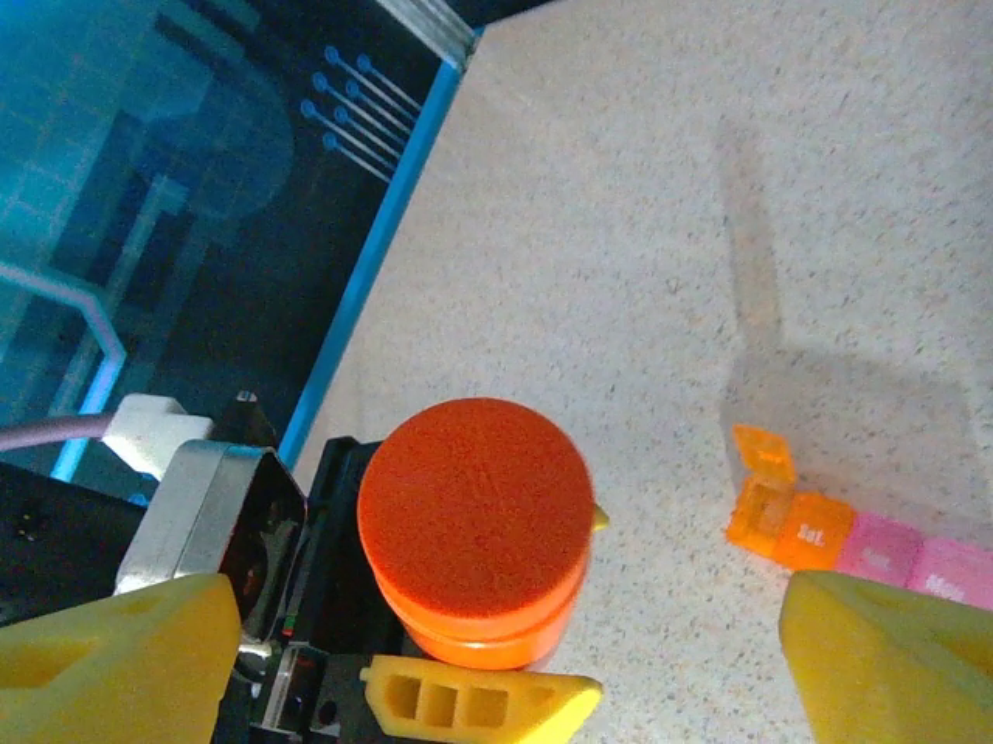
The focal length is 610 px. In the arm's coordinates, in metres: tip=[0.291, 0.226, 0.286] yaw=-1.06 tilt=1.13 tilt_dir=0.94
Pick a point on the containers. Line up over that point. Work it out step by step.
Containers: pixel (854, 535)
Going straight down, the gripper lands at: (909, 671)
Offset right in the image ~ 0.000 m
Offset up in the image ~ 0.056 m
Image right, in the arm's axes = (cos(yaw), sin(yaw)) = (cos(-1.06), sin(-1.06)) = (0.489, -0.872)
Image up, in the arm's axes = (-sin(yaw), cos(yaw)) = (0.872, 0.489)
Move = offset right * image right + offset up * image up = 0.000 * (0.489, -0.872) + 0.056 * (0.872, 0.489) = (0.049, 0.027) m
New position = tip + move = (0.291, 0.226) + (0.049, 0.027) = (0.340, 0.253) m
Length of the move = sqrt(0.049**2 + 0.027**2) = 0.056 m
Lined up before moving (within 0.02 m)? 0.056 >= 0.02, so no
